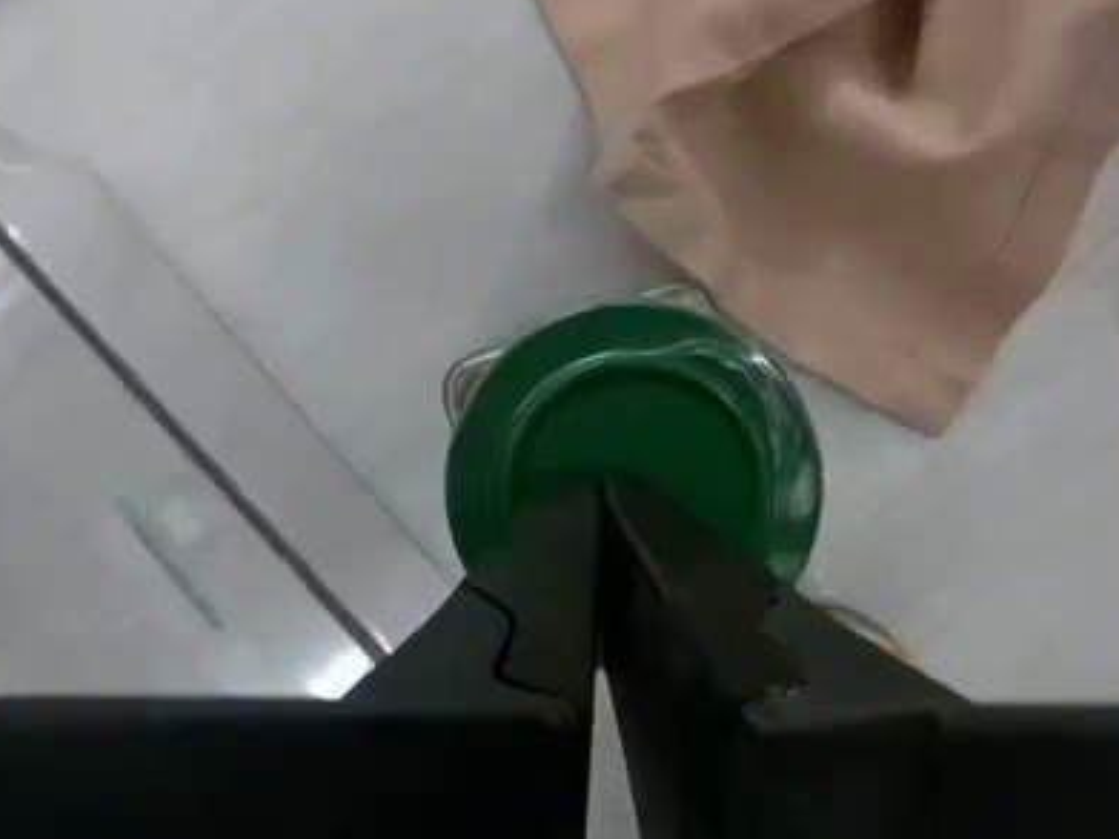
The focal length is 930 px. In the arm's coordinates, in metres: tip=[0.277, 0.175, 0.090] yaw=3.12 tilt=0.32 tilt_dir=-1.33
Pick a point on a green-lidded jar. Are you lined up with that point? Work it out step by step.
Green-lidded jar: pixel (679, 416)
Spot straight below the gripper: (603, 422)
Gap right in the picture ≈ 0.008 m
Gap up in the picture ≈ 0.012 m
Picture right, in the arm's axes = (cos(yaw), sin(yaw)) = (cos(3.12), sin(3.12)) = (-1.000, 0.022)
Picture up, in the arm's axes = (-sin(yaw), cos(yaw)) = (-0.022, -1.000)
Move = gap right * picture right + gap up * picture up = 0.008 * (-1.000, 0.022) + 0.012 * (-0.022, -1.000) = (-0.008, -0.012) m
Target = tip + move = (0.277, 0.175) + (-0.008, -0.012) = (0.269, 0.163) m
Distance to move = sqrt((-0.008)^2 + (-0.012)^2) = 0.014 m
Lined up (within 0.02 m)? 0.014 < 0.02, so yes
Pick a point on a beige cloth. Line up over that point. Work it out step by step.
Beige cloth: pixel (968, 90)
Spot straight below the gripper: (603, 422)
Gap right in the picture ≈ 0.067 m
Gap up in the picture ≈ 0.065 m
Picture right, in the arm's axes = (cos(yaw), sin(yaw)) = (cos(3.12), sin(3.12)) = (-1.000, 0.022)
Picture up, in the arm's axes = (-sin(yaw), cos(yaw)) = (-0.022, -1.000)
Move = gap right * picture right + gap up * picture up = 0.067 * (-1.000, 0.022) + 0.065 * (-0.022, -1.000) = (-0.068, -0.064) m
Target = tip + move = (0.277, 0.175) + (-0.068, -0.064) = (0.209, 0.111) m
Distance to move = sqrt((-0.068)^2 + (-0.064)^2) = 0.093 m
Lined up already (within 0.02 m)? 0.093 >= 0.02, so no
